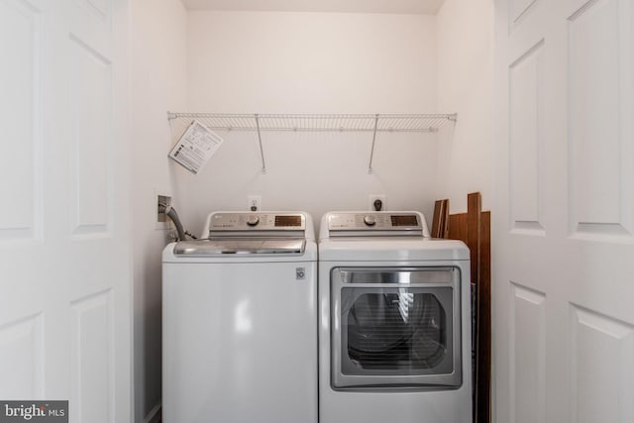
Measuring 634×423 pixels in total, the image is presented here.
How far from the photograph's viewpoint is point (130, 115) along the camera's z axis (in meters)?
1.46

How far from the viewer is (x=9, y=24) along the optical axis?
85 centimetres

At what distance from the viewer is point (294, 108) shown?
2436mm

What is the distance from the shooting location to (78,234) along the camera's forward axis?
1119mm

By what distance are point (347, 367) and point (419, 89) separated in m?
1.76

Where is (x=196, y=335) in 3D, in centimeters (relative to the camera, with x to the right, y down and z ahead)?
(-52, 53, 163)

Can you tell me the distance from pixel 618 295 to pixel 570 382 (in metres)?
0.34

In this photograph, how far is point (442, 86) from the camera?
7.84ft

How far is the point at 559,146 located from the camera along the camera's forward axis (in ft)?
3.62

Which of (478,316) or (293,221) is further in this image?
(293,221)

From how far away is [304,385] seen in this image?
1.65 meters

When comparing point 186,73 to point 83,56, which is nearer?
point 83,56

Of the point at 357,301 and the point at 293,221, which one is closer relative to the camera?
the point at 357,301

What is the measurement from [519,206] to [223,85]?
74.1 inches

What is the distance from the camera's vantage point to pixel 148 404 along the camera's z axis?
1.83 metres

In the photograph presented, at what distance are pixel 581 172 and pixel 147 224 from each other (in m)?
1.72

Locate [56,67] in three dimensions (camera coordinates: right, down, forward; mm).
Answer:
(-693, -383, 1014)

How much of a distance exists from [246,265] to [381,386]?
31.0 inches

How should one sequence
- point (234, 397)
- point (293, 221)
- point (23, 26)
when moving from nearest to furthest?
point (23, 26) < point (234, 397) < point (293, 221)

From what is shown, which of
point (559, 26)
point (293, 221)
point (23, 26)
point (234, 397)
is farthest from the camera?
point (293, 221)

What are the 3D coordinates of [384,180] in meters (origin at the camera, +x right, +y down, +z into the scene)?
(0.44, -0.20, 2.46)

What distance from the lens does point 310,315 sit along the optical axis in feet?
5.43

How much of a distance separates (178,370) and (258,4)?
83.1 inches
